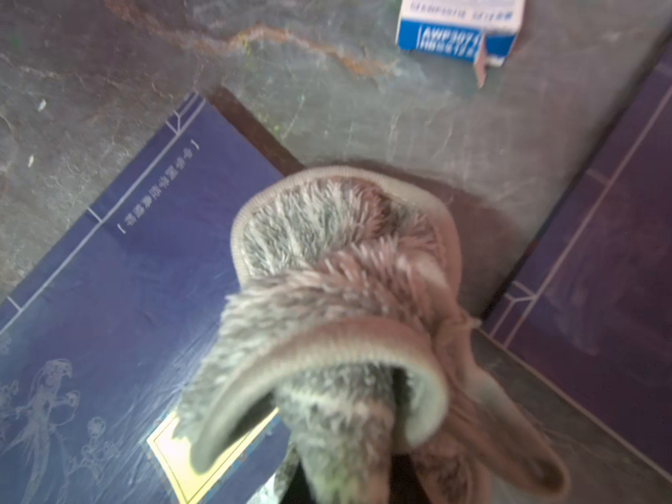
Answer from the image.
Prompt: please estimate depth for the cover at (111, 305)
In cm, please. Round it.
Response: Approximately 13 centimetres.

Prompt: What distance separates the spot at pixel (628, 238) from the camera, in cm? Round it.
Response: The camera is 10 centimetres from the spot at pixel (628, 238).

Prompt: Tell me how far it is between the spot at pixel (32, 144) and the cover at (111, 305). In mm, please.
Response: Just about 108 millimetres.

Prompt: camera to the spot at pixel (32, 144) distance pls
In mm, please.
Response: Roughly 165 millimetres.

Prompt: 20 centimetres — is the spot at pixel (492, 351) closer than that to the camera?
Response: yes

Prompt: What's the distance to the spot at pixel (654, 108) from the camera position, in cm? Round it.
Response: Roughly 10 centimetres from the viewpoint.

